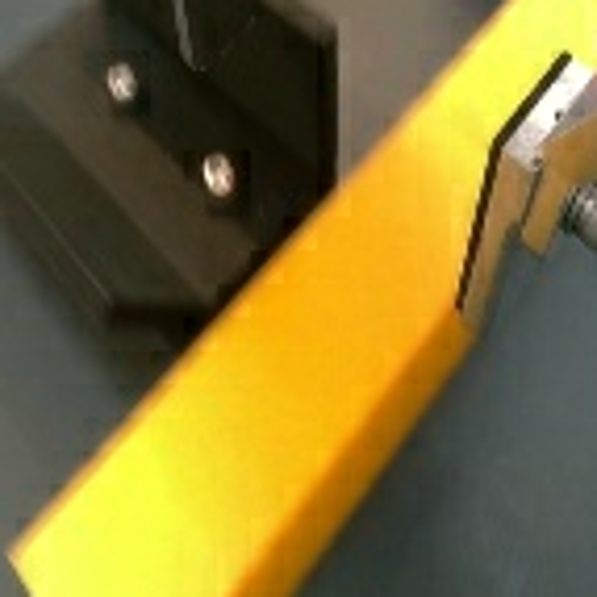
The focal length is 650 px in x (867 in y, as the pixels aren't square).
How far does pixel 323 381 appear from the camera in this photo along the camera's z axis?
0.147 meters

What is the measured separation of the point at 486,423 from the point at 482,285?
0.069 m

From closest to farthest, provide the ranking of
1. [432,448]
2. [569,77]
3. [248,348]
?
[569,77] < [248,348] < [432,448]

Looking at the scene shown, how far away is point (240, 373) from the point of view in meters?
0.148

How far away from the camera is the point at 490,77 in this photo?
0.607 feet

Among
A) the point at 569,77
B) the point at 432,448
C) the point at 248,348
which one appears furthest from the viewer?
the point at 432,448

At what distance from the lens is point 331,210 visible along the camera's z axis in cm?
16.7

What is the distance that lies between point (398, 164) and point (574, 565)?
0.088 m

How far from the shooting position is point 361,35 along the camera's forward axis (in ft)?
0.819

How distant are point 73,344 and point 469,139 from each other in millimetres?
124

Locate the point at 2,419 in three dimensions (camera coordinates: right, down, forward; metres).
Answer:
(-0.085, 0.026, 0.188)

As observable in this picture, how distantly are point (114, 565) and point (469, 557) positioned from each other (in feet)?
0.286

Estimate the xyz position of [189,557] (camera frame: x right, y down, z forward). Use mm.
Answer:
(-22, 39, 131)

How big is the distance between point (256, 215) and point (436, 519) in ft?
0.289

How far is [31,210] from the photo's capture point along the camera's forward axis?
172 millimetres

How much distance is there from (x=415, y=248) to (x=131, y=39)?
0.141 m

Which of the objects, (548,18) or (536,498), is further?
(548,18)

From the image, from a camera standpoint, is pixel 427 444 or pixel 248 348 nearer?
pixel 248 348

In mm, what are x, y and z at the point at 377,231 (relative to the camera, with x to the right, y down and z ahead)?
(20, -13, 163)

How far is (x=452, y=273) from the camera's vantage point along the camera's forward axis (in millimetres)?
157

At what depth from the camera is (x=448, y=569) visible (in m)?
0.164

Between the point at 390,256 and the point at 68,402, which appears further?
the point at 68,402

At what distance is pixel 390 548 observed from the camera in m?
0.167
